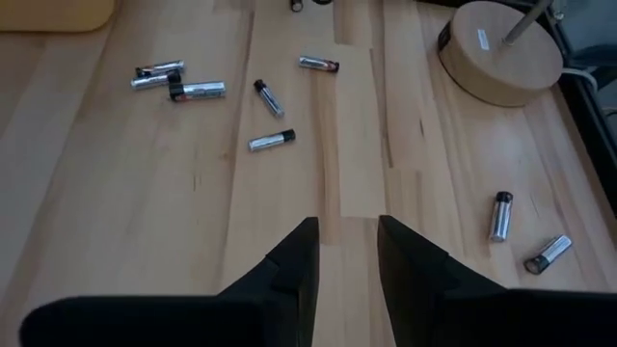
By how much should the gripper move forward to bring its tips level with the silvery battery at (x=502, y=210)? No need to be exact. 16 centimeters
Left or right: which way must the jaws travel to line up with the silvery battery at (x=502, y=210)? Right
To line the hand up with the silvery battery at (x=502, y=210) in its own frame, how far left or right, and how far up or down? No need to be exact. Right: 17 centimeters, down: 8 centimeters
